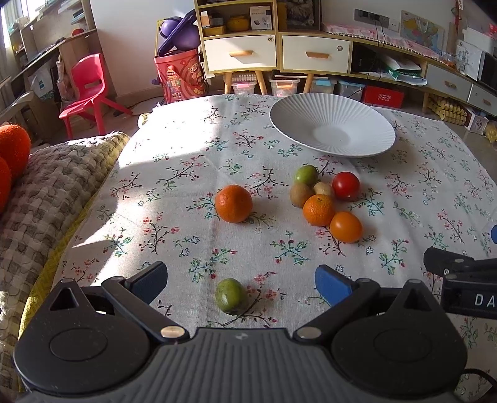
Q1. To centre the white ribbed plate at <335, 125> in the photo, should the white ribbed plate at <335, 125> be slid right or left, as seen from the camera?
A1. left

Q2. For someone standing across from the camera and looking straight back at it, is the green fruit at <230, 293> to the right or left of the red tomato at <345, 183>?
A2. right

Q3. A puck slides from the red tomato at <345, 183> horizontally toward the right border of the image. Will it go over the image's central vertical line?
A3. no

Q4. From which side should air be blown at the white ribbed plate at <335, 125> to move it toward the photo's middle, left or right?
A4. right

